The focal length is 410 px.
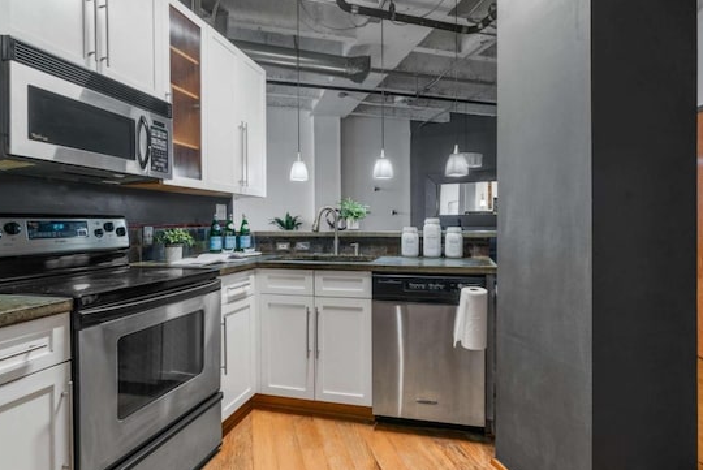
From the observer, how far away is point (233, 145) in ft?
9.04

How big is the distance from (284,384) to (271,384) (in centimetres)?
9

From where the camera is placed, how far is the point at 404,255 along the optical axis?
2760 millimetres

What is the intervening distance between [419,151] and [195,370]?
548 centimetres

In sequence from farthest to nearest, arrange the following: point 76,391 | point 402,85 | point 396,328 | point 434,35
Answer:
point 402,85
point 434,35
point 396,328
point 76,391

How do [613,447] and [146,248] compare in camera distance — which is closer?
[613,447]

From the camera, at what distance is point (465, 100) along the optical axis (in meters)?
5.24

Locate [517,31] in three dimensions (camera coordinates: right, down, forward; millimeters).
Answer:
(701, -858, 1723)

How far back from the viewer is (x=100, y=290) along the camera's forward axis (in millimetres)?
1376

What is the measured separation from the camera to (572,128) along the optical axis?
4.63ft

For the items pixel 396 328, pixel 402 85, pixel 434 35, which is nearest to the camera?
pixel 396 328

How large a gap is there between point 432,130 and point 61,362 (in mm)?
6161

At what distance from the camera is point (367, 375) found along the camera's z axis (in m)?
2.36

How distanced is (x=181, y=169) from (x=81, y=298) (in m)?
1.16

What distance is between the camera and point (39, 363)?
1.19 m

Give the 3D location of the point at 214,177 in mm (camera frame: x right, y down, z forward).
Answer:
(-850, -356, 2553)

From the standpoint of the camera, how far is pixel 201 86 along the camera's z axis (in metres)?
2.42

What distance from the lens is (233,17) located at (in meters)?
3.31

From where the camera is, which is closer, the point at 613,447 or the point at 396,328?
the point at 613,447

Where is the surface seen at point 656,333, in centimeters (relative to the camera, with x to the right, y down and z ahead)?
(104, 34, 139)

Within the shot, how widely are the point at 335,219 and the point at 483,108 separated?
3.96 meters

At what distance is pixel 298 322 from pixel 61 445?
134cm

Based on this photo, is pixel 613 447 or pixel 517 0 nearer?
pixel 613 447
